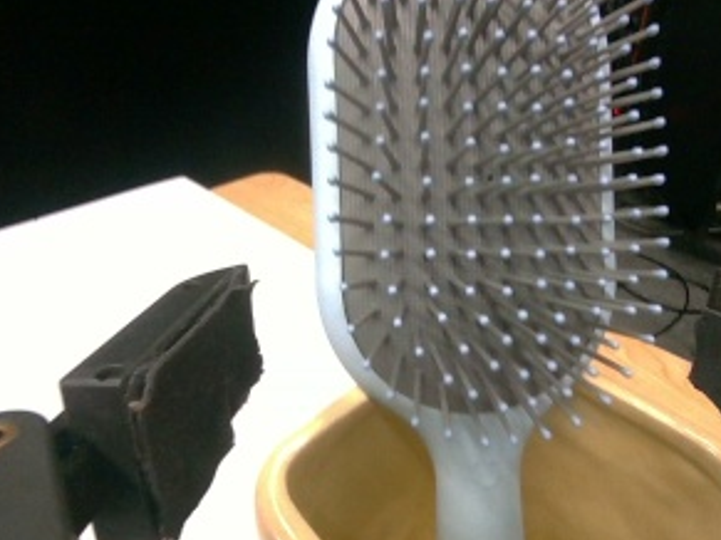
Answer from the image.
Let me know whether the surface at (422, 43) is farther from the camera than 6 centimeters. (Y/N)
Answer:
Y
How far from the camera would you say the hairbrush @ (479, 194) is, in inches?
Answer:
3.8
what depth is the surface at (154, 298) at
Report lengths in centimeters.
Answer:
36.0
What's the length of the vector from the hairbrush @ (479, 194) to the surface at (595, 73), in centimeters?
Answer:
3.5
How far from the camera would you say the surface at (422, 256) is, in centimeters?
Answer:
9.8
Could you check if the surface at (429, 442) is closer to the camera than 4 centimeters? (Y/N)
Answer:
N
